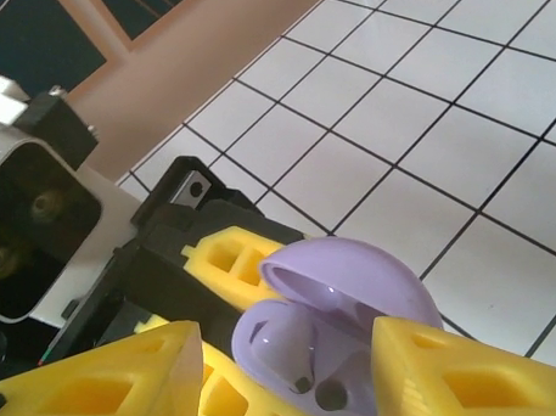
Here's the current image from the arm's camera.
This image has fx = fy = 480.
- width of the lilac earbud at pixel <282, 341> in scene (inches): 0.6
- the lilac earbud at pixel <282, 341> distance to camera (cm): 11.2
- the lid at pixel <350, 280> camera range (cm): 10.9
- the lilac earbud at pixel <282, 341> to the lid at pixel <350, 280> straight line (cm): 2.2
